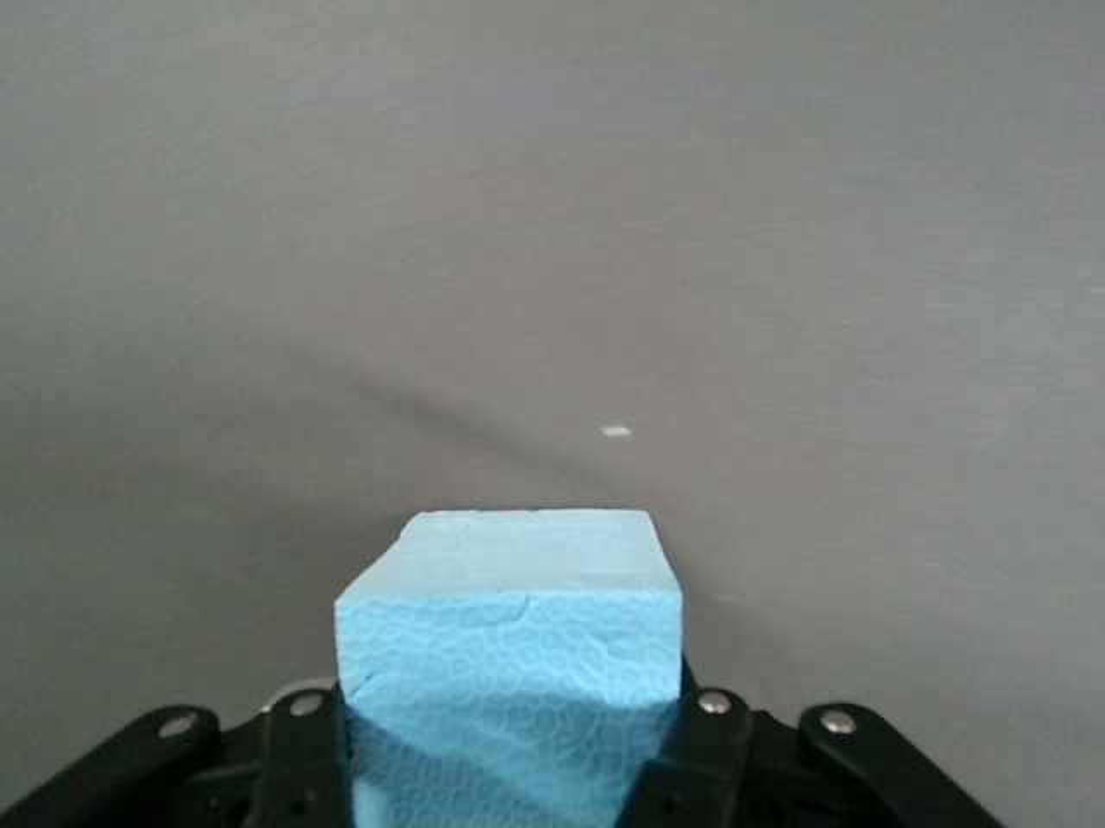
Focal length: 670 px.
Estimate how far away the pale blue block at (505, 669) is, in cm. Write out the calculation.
Physical size ≈ 5.9 cm
Edge pixels: (339, 669), (679, 669)
Apparent size = 679 - 339 = 340 px
Distance = focal length * physical size / apparent size = 670 * 5.9 / 340 = 11.6 cm
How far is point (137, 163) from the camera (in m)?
0.17
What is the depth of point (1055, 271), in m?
0.17
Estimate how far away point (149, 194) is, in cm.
16.7
